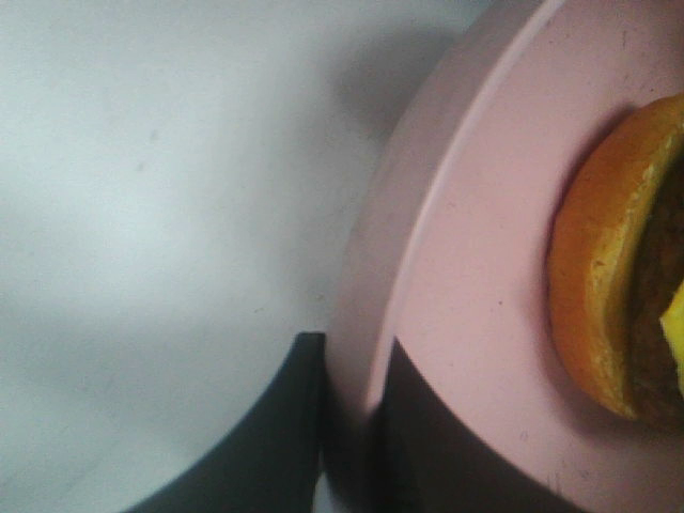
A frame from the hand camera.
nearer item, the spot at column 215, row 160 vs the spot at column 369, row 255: spot at column 369, row 255
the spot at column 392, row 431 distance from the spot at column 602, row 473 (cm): 13.0
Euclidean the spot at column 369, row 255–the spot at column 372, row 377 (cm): 2.1
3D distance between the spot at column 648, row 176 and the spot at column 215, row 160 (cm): 12.8
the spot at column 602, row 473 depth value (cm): 17.4
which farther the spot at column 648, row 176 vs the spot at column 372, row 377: spot at column 648, row 176
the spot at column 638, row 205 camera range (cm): 14.9
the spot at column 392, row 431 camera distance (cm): 7.9
